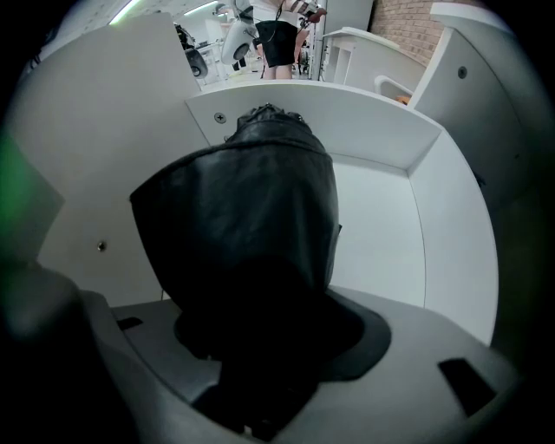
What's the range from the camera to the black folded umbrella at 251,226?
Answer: 0.068 m
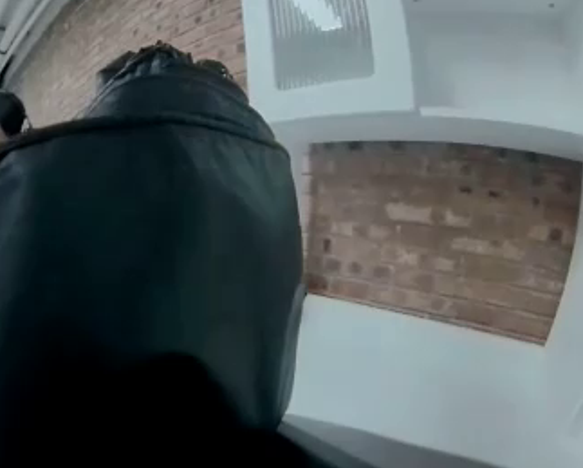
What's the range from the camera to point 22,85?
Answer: 1.506 m
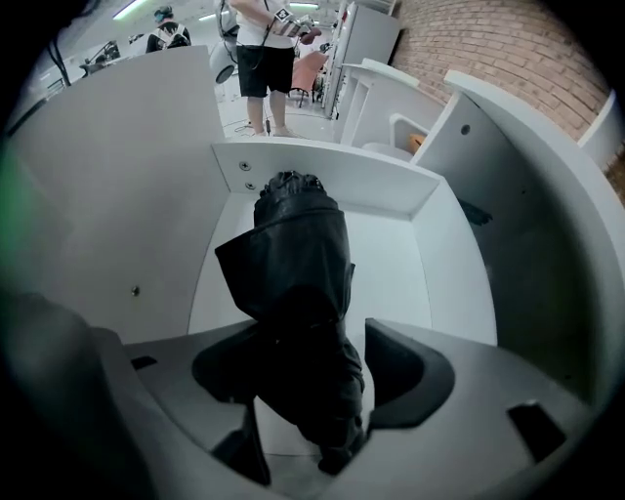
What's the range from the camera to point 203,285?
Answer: 0.136 m
